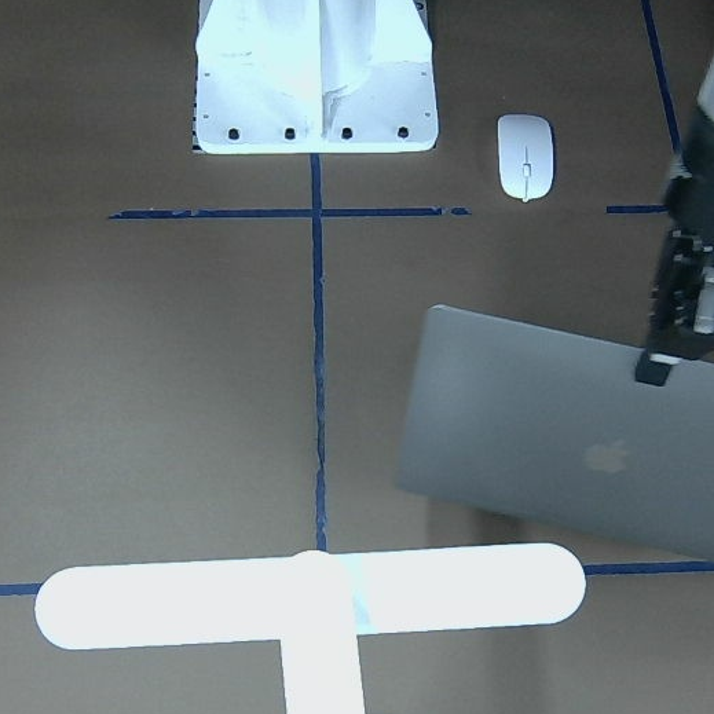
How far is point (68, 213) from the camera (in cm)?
98.3
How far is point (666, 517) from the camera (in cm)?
74.5
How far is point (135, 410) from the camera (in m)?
0.891
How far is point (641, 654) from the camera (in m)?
0.818
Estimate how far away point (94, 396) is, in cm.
89.6
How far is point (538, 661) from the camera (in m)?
0.814
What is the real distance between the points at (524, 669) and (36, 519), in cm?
45.0
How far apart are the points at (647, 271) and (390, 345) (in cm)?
28.5
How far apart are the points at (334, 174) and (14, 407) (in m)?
0.412
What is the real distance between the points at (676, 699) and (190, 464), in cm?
47.7
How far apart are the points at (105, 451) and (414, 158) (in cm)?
45.8
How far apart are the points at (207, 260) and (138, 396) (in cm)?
16.8
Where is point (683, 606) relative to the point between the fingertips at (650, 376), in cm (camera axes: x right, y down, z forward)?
8.5, 18.5, 20.2
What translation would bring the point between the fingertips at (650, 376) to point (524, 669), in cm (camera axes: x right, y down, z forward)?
-6.0, 23.5, 17.2
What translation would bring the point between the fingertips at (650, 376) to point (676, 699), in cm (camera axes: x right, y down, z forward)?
6.8, 25.9, 16.7
